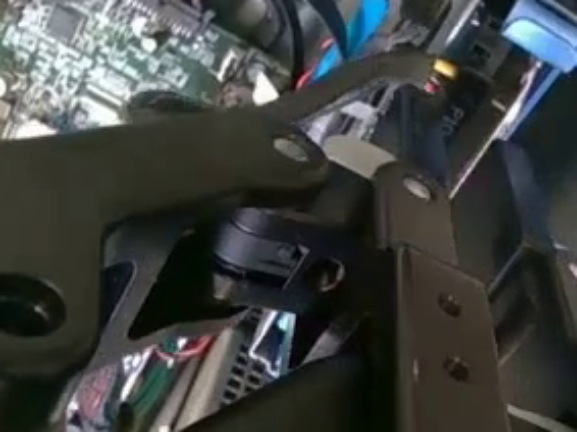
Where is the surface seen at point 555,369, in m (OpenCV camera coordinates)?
(0.035, 0.021, 0.104)

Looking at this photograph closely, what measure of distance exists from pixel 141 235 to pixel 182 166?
0.039 ft

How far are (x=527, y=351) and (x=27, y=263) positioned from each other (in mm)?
69

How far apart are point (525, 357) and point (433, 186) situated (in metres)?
0.029

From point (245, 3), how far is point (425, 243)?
0.742 ft

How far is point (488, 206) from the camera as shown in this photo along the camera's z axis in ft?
0.465

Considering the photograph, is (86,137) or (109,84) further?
(109,84)

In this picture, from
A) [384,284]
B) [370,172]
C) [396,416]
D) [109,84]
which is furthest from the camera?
[109,84]

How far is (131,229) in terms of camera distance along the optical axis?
9.0 cm

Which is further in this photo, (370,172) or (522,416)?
(370,172)

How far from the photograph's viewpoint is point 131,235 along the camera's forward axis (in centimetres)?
9.1

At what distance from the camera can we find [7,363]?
0.069 meters

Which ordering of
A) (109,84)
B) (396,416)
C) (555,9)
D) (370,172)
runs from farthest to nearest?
(109,84) > (555,9) > (370,172) > (396,416)

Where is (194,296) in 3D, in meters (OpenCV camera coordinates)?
(-0.012, 0.010, 0.108)

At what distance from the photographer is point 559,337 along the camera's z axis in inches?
4.18

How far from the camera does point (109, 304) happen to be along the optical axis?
3.73 inches

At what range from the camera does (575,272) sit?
121 millimetres

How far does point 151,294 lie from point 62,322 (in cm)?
3.2

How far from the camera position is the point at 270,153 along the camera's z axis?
0.362ft

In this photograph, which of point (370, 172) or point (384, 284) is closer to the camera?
point (384, 284)

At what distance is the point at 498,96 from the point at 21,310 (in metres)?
0.124

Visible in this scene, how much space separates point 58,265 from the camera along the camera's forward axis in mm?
78

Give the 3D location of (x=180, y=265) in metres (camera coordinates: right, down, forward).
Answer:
(-0.013, 0.006, 0.108)
